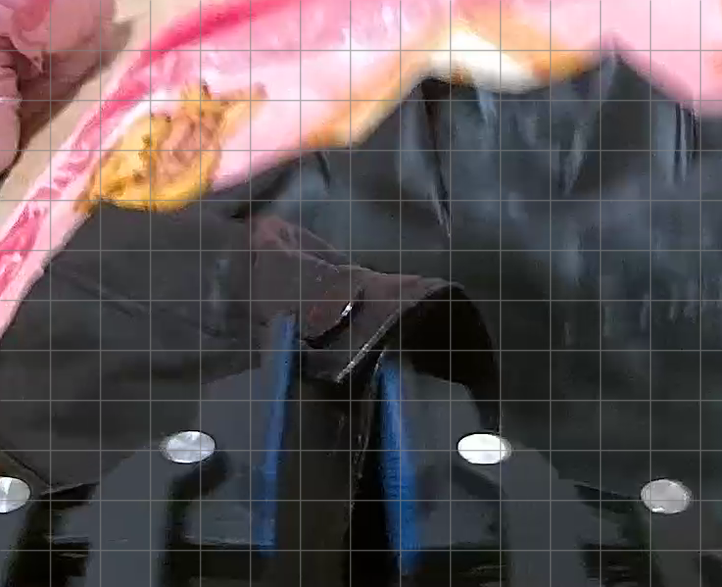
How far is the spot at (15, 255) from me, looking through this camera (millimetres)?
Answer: 531 millimeters
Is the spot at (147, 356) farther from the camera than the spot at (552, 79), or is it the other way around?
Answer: The spot at (552, 79)
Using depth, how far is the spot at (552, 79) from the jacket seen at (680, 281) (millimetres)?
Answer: 201 millimeters
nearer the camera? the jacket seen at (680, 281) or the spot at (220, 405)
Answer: The spot at (220, 405)
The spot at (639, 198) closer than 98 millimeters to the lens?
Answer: No
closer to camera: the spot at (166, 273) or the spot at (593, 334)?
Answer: The spot at (593, 334)
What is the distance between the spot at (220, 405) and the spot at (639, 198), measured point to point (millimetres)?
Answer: 199 millimeters
